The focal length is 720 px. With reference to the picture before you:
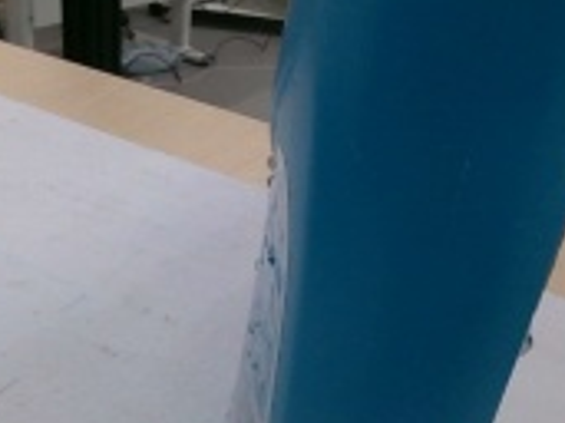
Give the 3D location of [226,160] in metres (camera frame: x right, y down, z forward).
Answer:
(-0.031, -0.027, 0.395)

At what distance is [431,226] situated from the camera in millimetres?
98

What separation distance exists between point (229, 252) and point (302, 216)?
0.200 m

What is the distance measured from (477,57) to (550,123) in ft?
0.042

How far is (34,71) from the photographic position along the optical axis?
1.694ft

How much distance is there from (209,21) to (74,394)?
3003mm

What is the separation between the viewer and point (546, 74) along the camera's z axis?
3.51 inches

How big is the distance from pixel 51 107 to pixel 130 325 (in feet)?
0.799

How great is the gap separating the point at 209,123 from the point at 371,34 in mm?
362

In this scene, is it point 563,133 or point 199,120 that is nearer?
point 563,133

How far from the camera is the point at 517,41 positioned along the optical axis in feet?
0.286

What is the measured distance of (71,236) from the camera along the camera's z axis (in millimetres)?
298

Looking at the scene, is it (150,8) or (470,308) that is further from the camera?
(150,8)

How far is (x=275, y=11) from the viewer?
10.262ft

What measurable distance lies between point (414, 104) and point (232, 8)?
3144mm

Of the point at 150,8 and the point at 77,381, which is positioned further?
the point at 150,8

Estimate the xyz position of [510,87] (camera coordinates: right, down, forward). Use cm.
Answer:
(2.7, -1.5, 9.0)

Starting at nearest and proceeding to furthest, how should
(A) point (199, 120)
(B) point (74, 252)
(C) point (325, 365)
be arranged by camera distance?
(C) point (325, 365) → (B) point (74, 252) → (A) point (199, 120)

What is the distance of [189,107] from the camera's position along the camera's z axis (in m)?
0.474

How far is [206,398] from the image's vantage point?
0.737ft

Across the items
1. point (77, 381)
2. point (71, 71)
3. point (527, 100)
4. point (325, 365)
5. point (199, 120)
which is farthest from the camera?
point (71, 71)

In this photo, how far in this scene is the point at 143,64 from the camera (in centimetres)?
240.2

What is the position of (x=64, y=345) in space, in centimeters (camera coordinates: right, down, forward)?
(-7.5, 4.6, 23.8)
